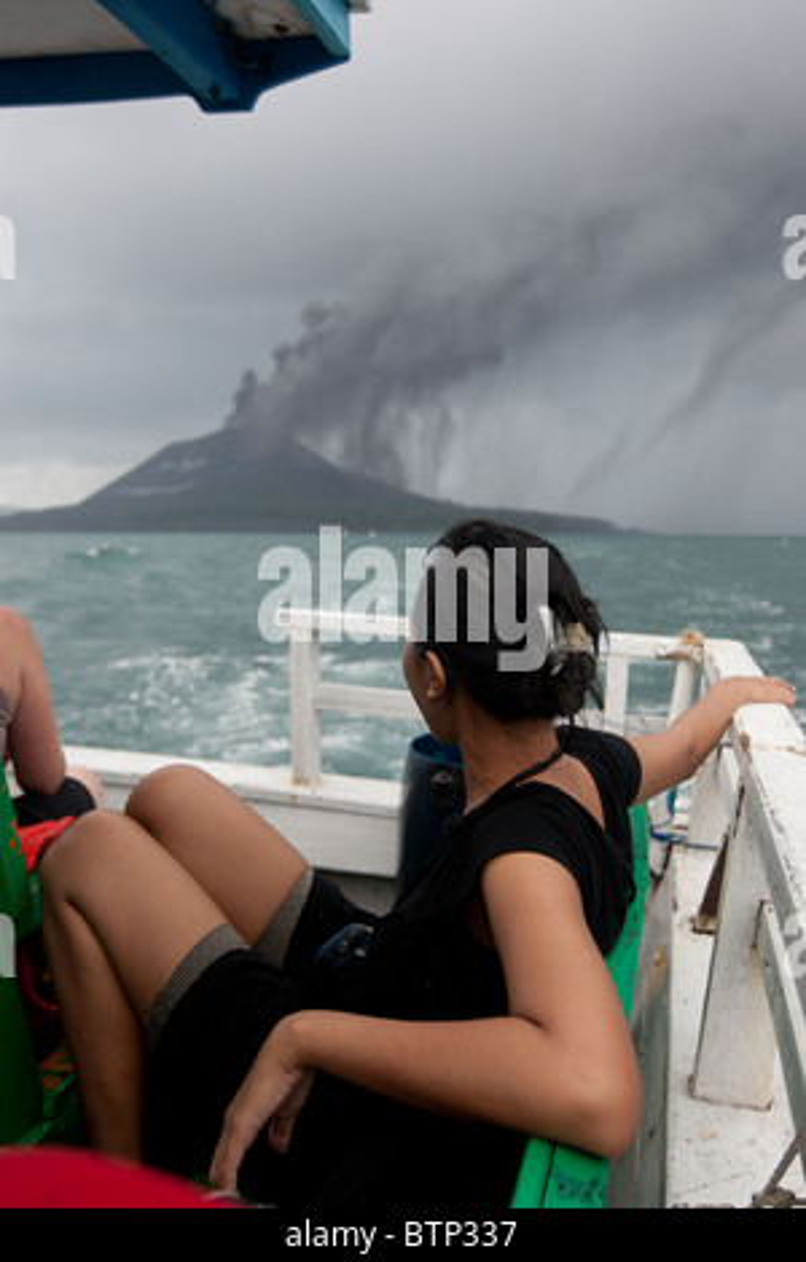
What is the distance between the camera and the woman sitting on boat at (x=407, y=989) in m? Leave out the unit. 1.25
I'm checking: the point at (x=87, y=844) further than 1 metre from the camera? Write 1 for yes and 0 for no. 1
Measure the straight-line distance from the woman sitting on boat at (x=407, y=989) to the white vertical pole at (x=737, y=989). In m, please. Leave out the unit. 0.42
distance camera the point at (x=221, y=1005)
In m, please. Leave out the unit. 1.33
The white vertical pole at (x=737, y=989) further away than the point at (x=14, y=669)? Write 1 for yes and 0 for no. 0
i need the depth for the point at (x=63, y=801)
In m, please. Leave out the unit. 1.91
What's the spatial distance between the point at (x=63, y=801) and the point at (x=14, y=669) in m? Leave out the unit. 0.32
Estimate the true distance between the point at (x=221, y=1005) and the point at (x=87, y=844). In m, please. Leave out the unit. 0.29
